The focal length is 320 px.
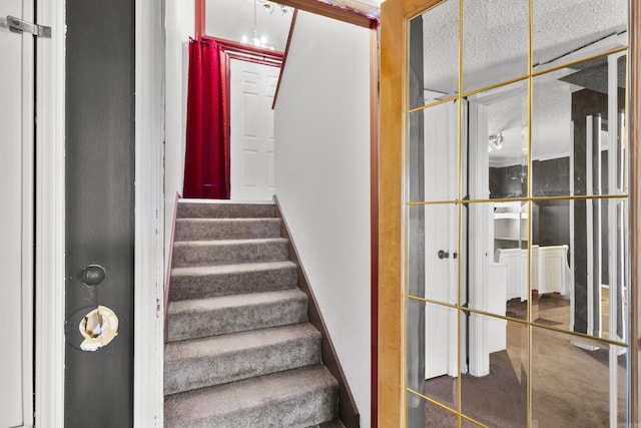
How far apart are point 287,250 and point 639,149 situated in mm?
2232

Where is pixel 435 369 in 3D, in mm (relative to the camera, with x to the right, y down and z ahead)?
(431, 584, 1189)

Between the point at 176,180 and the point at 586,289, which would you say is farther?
the point at 176,180

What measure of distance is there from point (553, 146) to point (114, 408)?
4.57 ft

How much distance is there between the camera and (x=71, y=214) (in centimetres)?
81

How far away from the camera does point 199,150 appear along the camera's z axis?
151 inches

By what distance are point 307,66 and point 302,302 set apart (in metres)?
1.71

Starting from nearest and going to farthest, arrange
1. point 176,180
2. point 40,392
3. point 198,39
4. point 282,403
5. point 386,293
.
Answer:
point 40,392
point 386,293
point 282,403
point 176,180
point 198,39

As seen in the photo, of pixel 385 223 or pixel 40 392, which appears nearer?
pixel 40 392

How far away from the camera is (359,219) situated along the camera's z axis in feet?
5.52

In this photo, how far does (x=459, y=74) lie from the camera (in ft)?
3.67

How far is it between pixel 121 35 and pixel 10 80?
0.92 feet

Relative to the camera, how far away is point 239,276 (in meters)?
2.27

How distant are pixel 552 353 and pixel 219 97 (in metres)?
4.03

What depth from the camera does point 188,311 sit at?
1909mm

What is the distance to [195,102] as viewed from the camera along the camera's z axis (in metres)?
3.83

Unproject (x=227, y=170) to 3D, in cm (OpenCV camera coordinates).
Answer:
(-118, -55, 402)

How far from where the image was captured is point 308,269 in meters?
2.30

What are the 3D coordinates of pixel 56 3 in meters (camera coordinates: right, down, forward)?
(-0.63, -0.50, 0.75)

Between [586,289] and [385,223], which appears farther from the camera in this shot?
[385,223]

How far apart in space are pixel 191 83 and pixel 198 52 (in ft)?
1.23

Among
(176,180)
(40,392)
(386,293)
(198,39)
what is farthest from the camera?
(198,39)

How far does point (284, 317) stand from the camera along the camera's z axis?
85.3 inches
